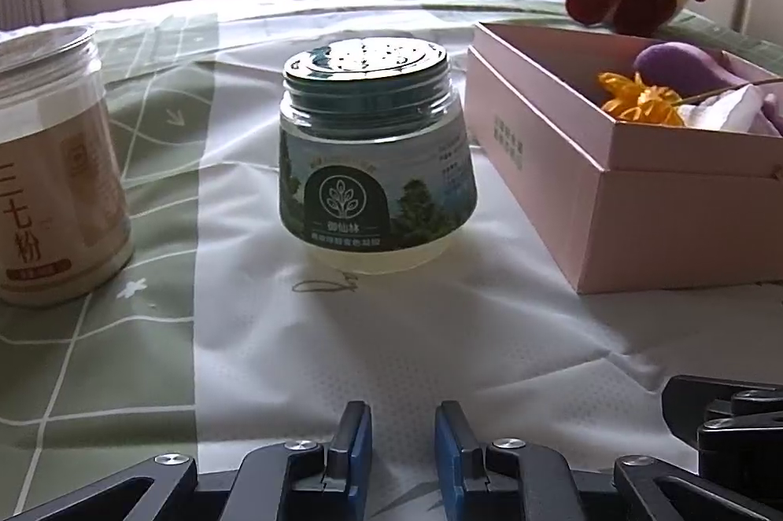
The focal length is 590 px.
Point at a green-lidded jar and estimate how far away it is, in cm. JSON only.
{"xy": [374, 157], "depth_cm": 20.7}
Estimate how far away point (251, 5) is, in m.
0.883
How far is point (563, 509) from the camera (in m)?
0.080
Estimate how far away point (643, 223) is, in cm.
20.1
